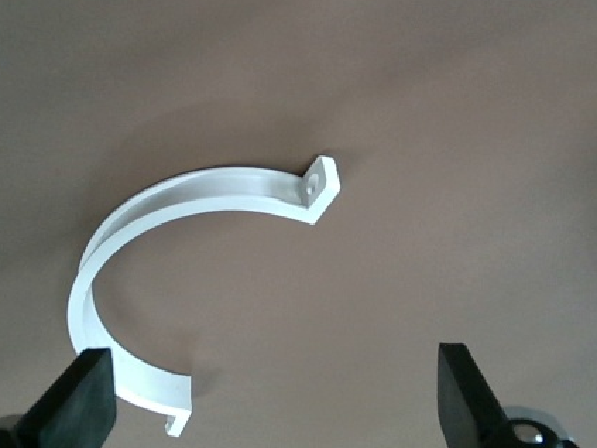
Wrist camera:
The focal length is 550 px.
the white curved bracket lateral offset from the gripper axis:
1 inch left
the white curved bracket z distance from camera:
10 inches
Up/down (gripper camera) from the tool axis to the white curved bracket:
up
